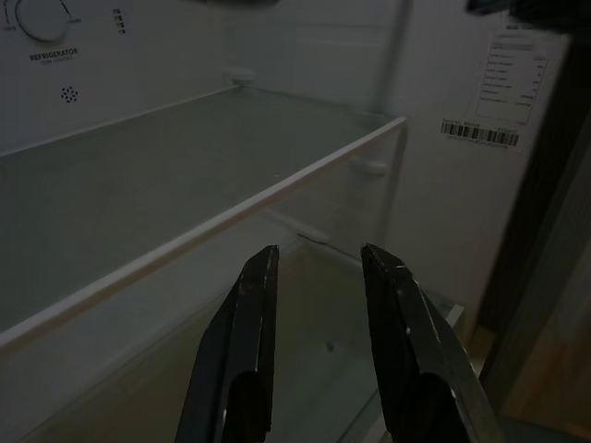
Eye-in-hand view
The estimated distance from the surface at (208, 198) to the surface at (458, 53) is 25.3 cm.
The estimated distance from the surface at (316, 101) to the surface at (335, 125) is 8.6 cm.
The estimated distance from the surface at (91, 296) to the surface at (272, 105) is 36.1 cm.
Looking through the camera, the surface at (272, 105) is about 48.7 cm away.
